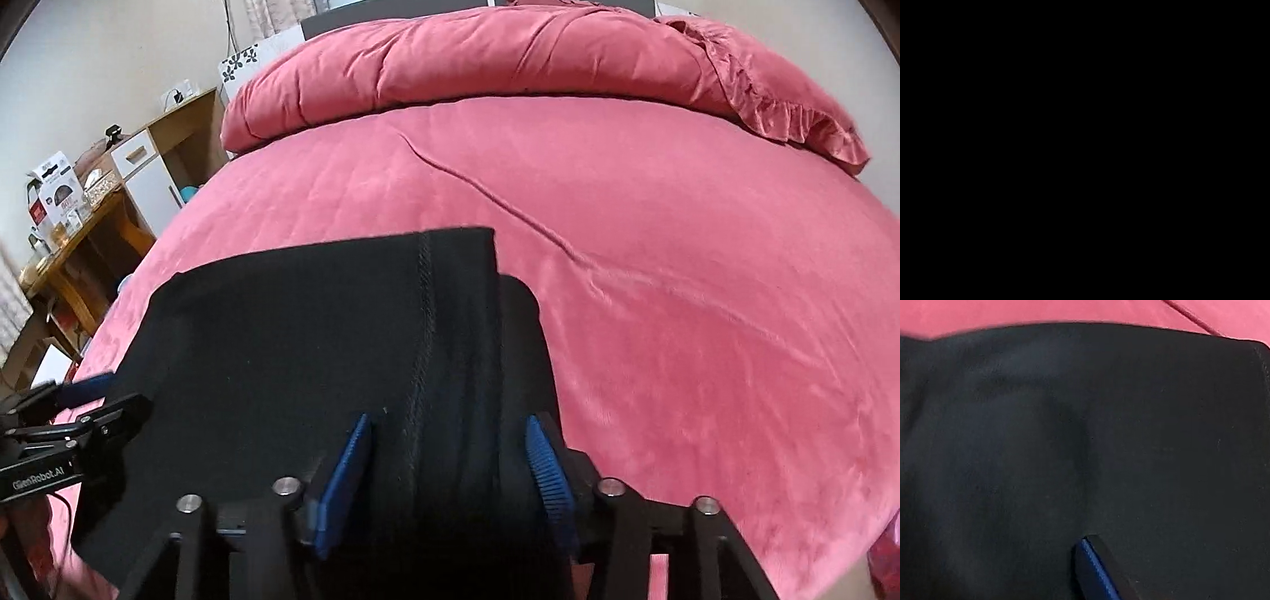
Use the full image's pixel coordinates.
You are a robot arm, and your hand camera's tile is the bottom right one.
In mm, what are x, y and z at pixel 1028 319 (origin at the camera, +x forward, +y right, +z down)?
(258, -40, -101)

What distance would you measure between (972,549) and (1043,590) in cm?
2.9

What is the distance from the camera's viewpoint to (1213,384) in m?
0.198

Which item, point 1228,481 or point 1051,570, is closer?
point 1051,570

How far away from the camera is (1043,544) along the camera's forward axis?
0.123 metres

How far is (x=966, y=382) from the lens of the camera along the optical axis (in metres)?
0.156

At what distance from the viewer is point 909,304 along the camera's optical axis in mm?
231

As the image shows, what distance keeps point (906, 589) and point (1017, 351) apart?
12.2 centimetres

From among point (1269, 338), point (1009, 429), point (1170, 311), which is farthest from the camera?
point (1269, 338)

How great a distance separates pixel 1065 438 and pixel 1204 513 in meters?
0.073

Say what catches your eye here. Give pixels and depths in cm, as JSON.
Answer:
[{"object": "black pants", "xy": [1071, 457], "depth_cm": 14.6}]

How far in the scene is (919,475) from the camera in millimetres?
128

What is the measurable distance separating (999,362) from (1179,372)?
0.322ft

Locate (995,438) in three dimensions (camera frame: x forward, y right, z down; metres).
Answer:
(0.139, -0.036, -0.005)

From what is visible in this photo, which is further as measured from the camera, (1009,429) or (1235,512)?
(1235,512)

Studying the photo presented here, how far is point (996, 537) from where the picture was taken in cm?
12.0

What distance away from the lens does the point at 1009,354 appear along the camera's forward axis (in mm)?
169

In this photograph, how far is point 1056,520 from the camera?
130mm
